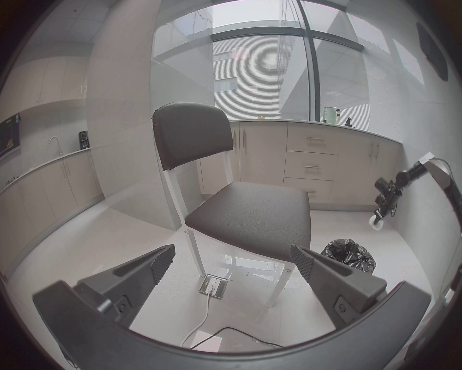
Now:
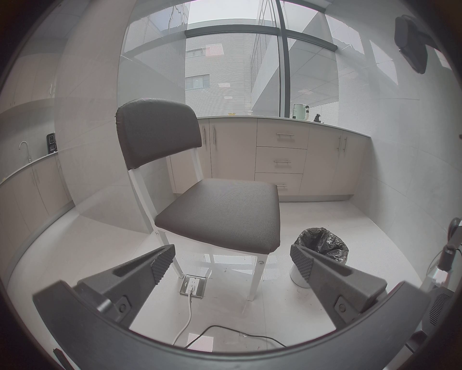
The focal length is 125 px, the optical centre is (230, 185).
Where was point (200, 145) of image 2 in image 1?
[231, 148]
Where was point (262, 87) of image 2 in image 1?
[291, 89]
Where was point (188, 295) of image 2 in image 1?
[207, 294]
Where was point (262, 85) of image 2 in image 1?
[291, 87]
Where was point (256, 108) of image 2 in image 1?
[285, 110]
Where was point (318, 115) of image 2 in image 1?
[349, 119]
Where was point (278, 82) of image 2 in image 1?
[307, 83]
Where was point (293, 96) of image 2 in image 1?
[323, 98]
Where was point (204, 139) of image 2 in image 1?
[234, 142]
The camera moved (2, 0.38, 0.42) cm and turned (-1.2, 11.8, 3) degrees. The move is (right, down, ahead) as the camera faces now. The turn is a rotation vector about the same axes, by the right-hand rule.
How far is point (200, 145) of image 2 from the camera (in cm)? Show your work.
In image 1: (231, 148)
Lens distortion: small
Corrected for the turn = (231, 148) rotated by (1.2, -11.8, -3) degrees = (203, 145)
Parallax in x = 203 - 200 = 3 px, too small to triangulate
Estimated depth ~ 59.0 cm
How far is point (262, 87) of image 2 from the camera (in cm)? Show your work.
In image 1: (291, 89)
Lens distortion: too large to triangulate
Estimated depth ~ 113.0 cm
